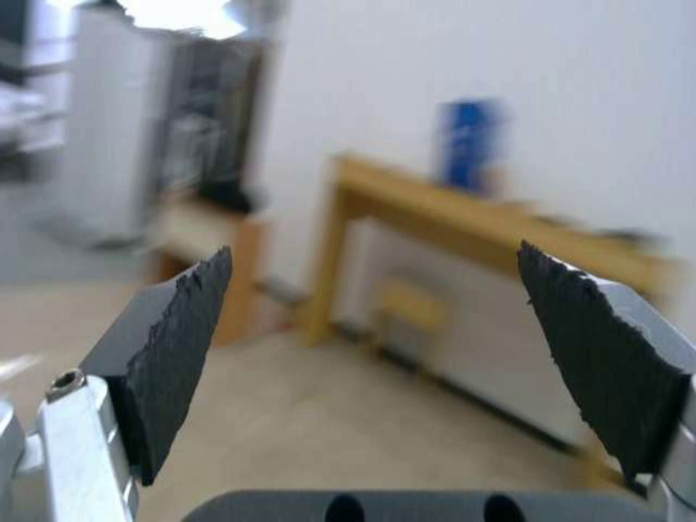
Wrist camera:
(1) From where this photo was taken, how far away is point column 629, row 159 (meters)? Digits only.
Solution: 1.387
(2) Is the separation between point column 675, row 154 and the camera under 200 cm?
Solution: yep
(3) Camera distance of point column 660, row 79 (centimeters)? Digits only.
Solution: 134.4
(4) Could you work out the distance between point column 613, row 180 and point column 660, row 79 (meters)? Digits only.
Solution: 0.310
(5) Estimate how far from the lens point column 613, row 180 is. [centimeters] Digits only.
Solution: 140.9
